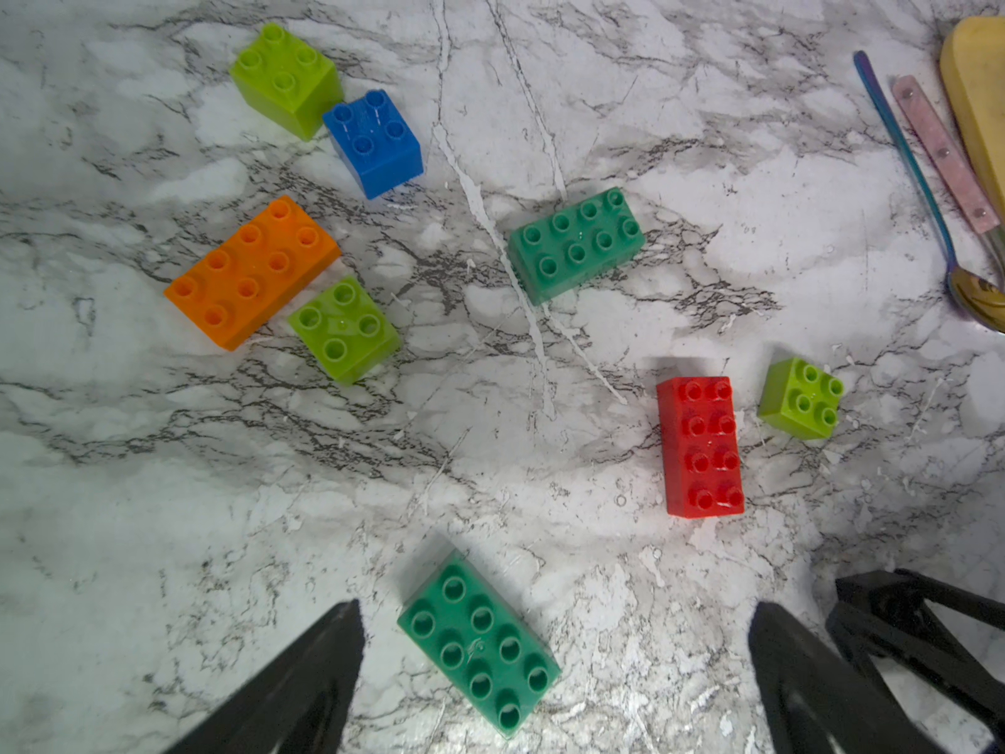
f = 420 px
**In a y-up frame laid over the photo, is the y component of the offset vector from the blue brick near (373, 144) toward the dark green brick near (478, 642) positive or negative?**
negative

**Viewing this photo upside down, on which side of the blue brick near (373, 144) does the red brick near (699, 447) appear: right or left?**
left

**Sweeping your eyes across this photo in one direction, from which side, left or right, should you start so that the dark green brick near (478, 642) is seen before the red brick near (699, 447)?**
left

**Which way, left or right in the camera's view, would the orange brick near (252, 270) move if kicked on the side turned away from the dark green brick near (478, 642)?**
right

